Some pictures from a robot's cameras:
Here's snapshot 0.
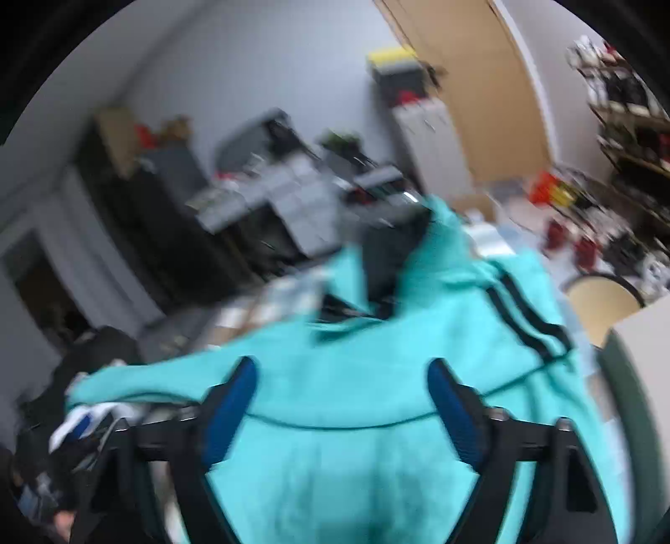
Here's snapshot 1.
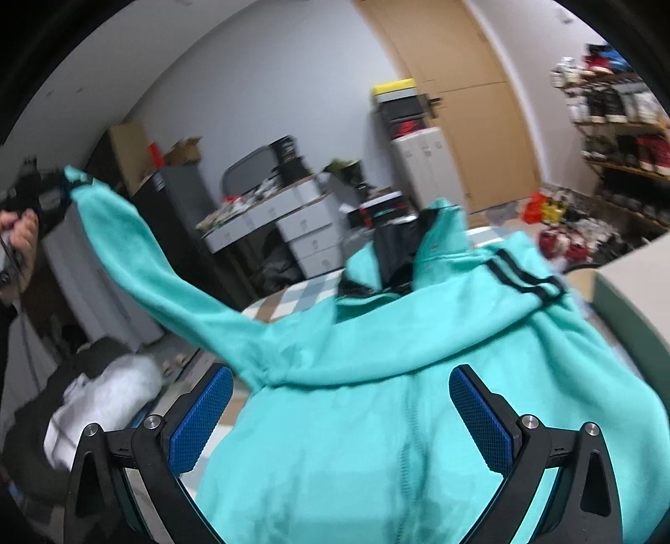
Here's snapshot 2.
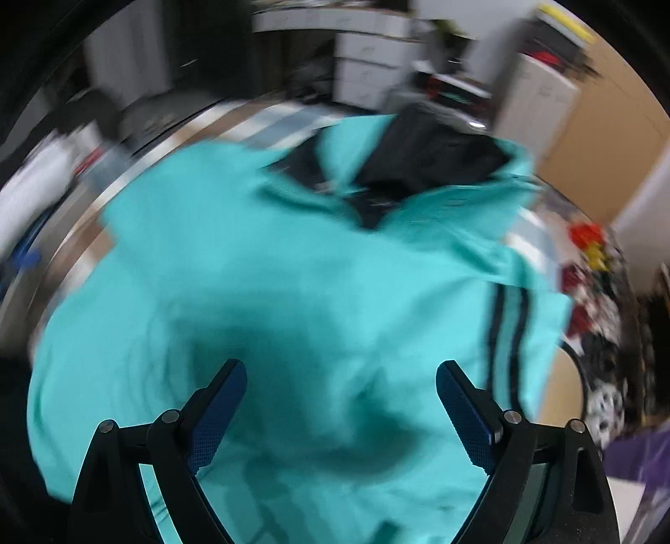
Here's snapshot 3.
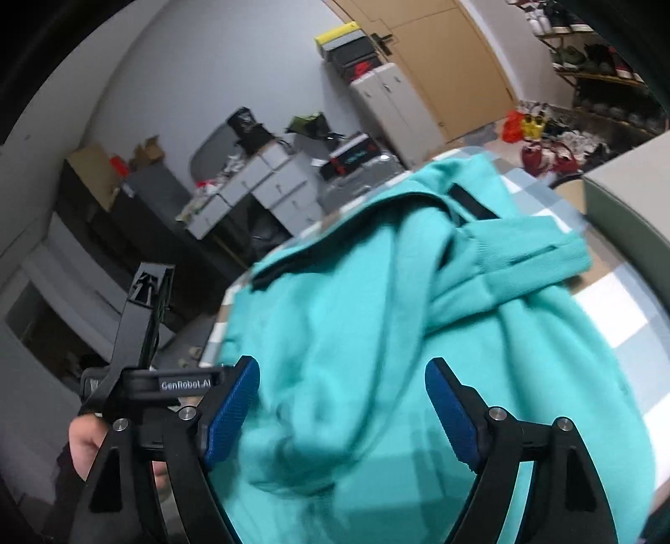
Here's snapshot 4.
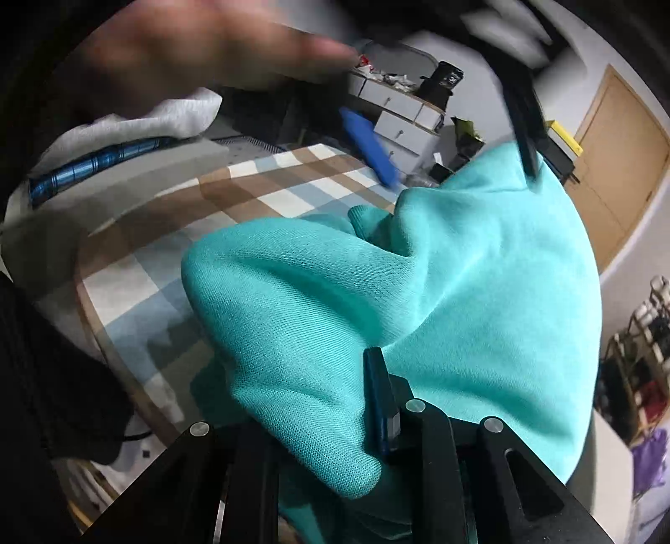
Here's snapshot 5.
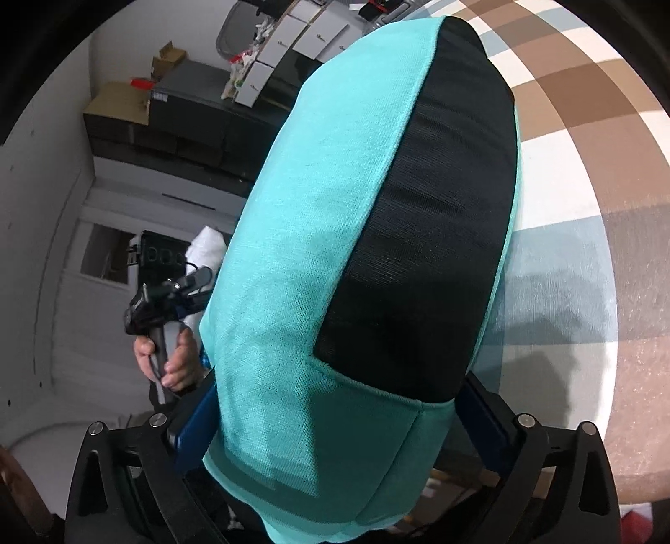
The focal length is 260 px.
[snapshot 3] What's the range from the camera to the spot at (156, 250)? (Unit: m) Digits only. 1.86
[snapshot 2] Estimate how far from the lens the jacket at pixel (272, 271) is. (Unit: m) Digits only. 0.22
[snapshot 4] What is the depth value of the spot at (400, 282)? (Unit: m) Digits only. 0.10
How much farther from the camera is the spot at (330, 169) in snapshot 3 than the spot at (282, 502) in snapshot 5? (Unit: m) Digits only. 1.35
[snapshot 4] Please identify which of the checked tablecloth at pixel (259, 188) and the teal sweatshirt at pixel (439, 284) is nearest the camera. teal sweatshirt
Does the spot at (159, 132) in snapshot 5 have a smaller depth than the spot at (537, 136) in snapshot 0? no
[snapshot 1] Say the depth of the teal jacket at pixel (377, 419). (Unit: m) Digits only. 0.26
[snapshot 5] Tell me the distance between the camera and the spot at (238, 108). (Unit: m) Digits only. 1.63
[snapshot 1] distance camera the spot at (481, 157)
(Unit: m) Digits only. 1.69
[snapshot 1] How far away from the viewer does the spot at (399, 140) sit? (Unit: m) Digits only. 1.31
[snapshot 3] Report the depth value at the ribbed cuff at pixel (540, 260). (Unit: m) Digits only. 0.17
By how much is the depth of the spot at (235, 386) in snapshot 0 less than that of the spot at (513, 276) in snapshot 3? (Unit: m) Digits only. 0.09
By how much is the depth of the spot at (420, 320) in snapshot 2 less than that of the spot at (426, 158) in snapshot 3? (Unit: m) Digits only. 1.15
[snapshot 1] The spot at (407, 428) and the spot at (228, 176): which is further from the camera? spot at (228, 176)
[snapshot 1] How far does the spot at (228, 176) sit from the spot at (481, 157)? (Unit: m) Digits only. 2.16
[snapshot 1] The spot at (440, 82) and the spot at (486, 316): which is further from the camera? spot at (440, 82)
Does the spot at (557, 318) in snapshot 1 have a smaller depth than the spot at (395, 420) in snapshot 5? no
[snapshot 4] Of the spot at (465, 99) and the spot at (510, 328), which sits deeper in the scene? spot at (465, 99)
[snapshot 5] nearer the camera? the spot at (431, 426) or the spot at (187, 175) spot at (431, 426)
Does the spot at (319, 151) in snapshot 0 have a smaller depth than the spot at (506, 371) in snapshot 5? no
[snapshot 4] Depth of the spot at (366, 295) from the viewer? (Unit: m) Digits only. 0.10
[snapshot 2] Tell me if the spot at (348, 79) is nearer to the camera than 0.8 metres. no
